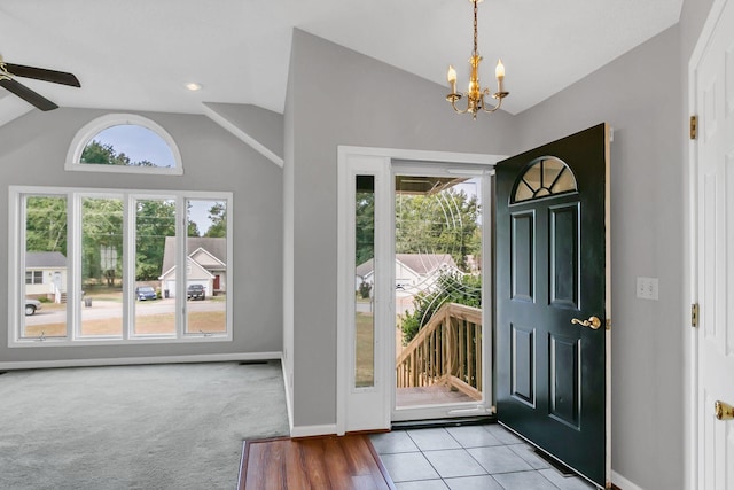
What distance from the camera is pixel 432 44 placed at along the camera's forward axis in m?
2.99

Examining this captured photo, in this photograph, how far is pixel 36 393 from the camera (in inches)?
164

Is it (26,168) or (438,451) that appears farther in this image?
(26,168)

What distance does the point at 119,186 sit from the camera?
5.26m

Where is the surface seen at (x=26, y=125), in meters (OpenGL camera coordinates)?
(-3.93, 1.38, -5.06)

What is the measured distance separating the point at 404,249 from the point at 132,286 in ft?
11.9

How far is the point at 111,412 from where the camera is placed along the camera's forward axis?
3.67 meters

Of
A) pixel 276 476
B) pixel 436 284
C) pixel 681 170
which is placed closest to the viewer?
pixel 681 170

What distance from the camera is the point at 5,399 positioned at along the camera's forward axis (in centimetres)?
398

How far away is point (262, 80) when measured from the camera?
4.27 m

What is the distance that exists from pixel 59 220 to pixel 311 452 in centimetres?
433

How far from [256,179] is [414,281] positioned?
9.20ft

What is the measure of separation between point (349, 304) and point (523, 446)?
5.18 ft

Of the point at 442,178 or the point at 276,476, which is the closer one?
the point at 276,476

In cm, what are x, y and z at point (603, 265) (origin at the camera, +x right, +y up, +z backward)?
(132, -12, -245)

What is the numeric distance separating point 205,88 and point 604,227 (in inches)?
157

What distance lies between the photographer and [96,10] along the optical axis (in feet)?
10.1

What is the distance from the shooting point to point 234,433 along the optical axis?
326 centimetres

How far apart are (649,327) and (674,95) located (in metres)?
1.20

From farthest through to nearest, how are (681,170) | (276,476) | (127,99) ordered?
(127,99)
(276,476)
(681,170)

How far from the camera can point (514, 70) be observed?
3014 mm

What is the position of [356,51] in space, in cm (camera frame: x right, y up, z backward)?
(-8, 145, -327)

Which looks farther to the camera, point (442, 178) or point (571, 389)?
point (442, 178)
